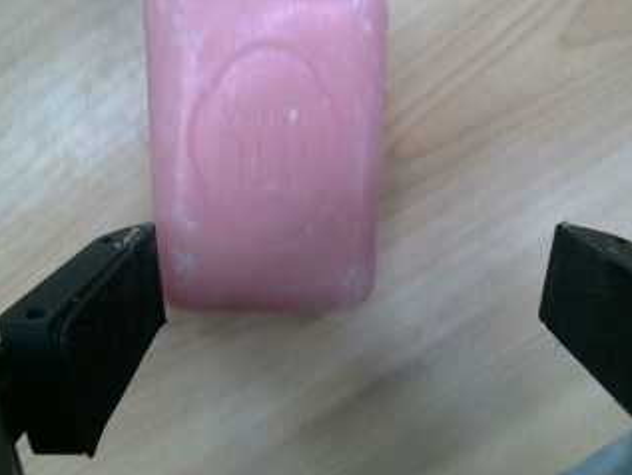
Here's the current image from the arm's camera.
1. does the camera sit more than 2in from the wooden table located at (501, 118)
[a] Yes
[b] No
a
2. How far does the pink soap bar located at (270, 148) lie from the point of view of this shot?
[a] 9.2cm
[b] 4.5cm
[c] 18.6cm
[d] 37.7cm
a
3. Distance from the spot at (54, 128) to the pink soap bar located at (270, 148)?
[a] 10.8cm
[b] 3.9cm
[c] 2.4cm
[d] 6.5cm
d
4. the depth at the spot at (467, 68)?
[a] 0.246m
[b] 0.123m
b
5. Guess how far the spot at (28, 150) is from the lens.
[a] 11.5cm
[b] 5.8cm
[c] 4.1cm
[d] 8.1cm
a
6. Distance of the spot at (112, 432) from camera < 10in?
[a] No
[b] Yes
b
